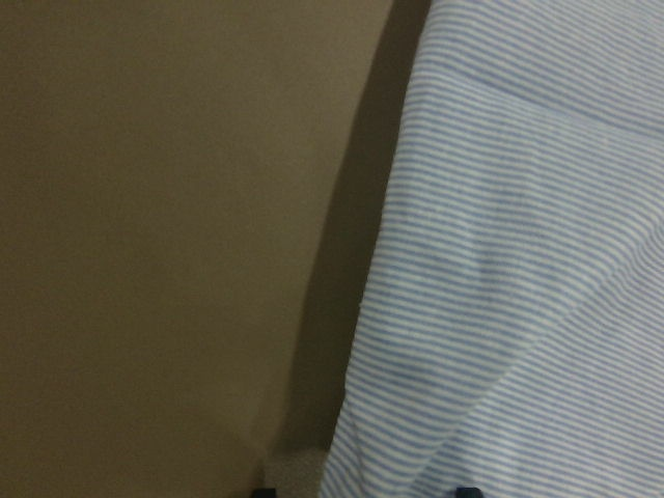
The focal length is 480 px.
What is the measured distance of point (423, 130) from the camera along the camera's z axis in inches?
5.64

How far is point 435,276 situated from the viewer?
0.139m

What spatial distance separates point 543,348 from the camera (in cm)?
16.2

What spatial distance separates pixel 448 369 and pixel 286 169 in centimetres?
7.7

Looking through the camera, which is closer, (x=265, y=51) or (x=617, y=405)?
(x=265, y=51)

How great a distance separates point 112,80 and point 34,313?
69 millimetres

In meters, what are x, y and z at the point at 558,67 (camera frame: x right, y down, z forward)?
(0.071, -0.058, 0.151)

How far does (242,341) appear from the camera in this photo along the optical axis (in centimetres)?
14.7

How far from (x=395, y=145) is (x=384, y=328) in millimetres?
61

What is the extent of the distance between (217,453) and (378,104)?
12.1 cm

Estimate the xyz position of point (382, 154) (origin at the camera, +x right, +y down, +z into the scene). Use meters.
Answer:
(0.016, -0.032, 0.159)

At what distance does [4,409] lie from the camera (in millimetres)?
130

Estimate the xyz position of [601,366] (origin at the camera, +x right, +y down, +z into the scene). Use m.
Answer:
(0.095, 0.040, 0.169)

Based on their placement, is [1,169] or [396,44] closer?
[1,169]

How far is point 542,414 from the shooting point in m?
0.162

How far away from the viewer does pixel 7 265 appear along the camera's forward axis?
13.0cm

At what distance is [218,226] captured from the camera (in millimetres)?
145

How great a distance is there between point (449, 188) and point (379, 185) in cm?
2.6

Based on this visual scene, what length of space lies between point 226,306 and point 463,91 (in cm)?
9.6

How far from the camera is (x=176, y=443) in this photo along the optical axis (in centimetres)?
14.2

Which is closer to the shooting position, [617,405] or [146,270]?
[146,270]
